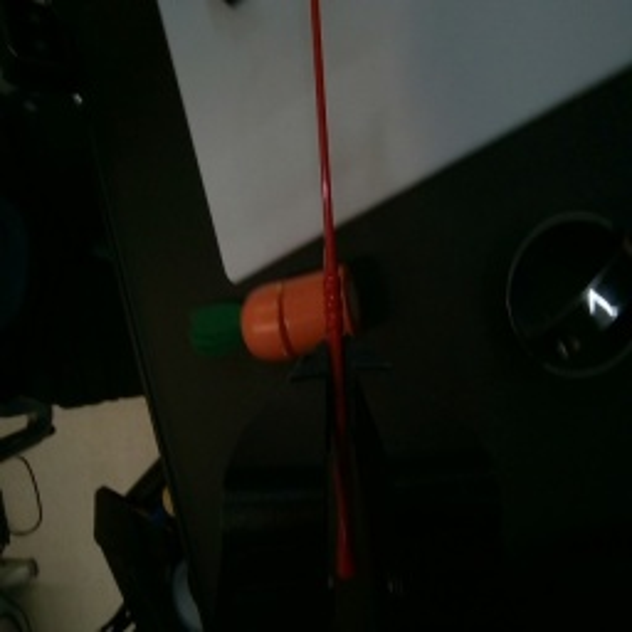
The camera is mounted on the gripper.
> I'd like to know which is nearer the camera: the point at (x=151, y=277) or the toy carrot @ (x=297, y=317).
toy carrot @ (x=297, y=317)
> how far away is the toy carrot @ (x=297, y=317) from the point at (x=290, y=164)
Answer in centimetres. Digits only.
8.2
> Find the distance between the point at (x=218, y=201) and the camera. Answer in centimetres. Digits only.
28.1
